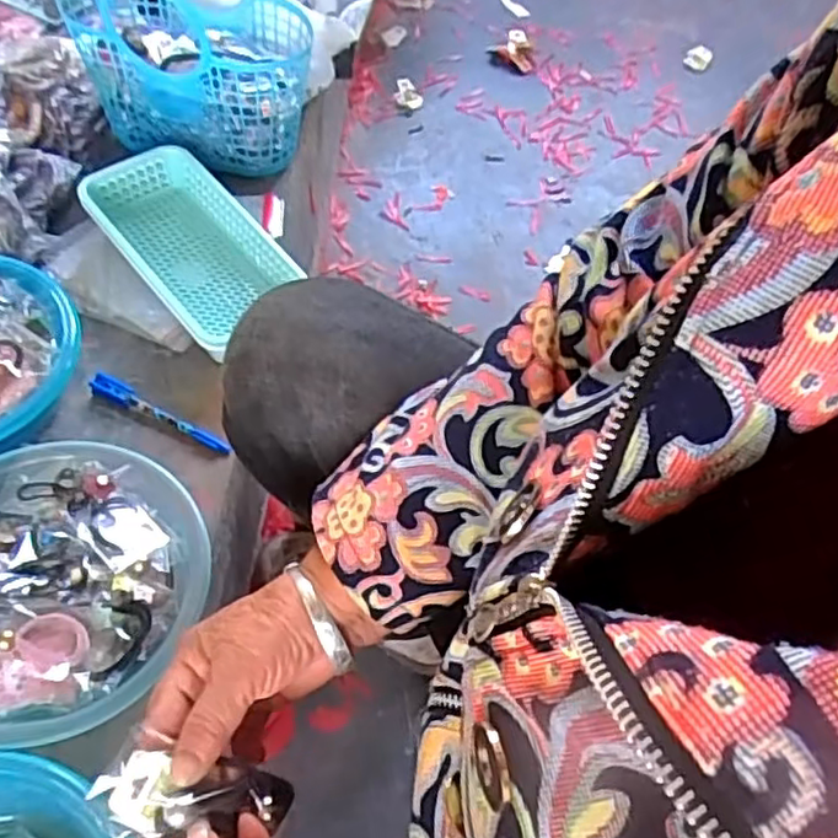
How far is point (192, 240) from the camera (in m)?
0.83
